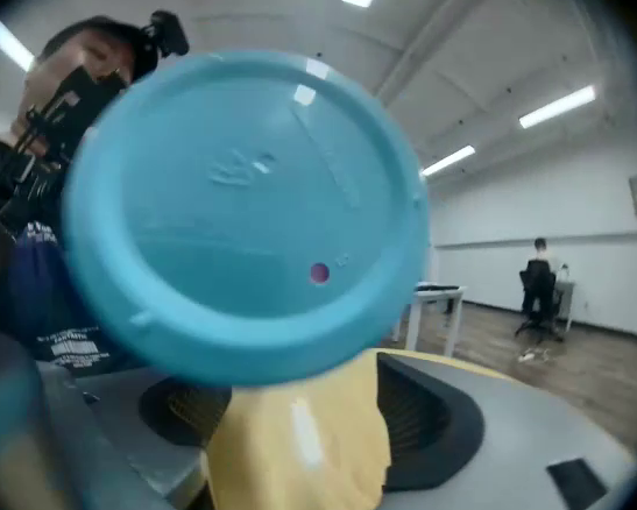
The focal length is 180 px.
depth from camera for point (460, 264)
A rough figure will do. 4.7 metres, roughly.
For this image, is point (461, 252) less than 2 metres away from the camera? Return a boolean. False
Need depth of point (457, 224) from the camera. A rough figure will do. Approximately 4.8 metres.
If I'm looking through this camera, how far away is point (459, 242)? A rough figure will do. That's 4.7 metres.
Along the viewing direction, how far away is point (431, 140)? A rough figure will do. Somewhere near 3.6 metres.
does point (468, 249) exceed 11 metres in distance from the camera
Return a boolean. False
